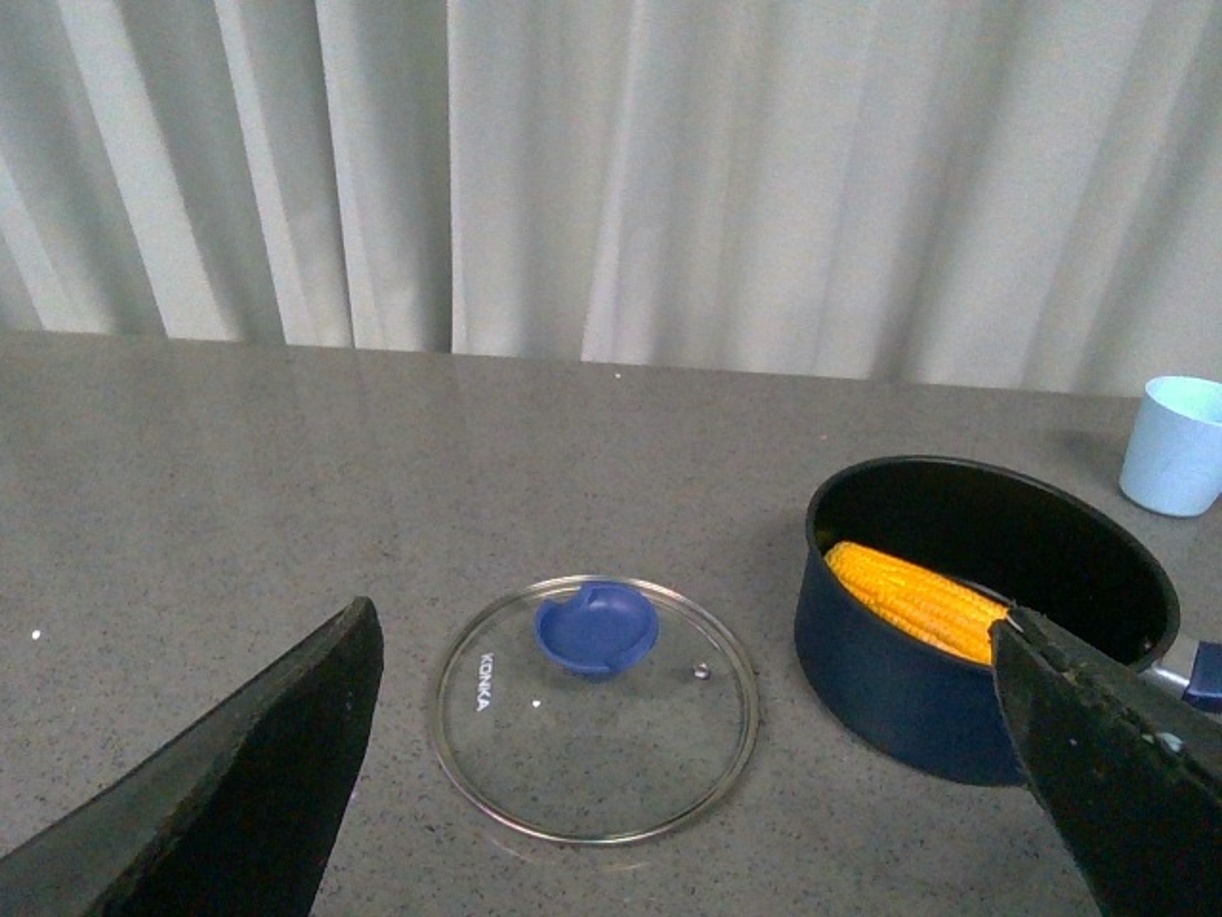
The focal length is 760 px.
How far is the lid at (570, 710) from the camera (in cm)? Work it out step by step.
Actual size ≈ 16.4 cm
Edges: (432, 710), (757, 710)
Apparent size = 757 - 432 = 325 px
Distance = focal length * actual size / apparent size = 760 * 16.4 / 325 = 38.4 cm
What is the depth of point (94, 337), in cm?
79.3
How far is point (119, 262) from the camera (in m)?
0.768
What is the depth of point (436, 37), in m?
0.611
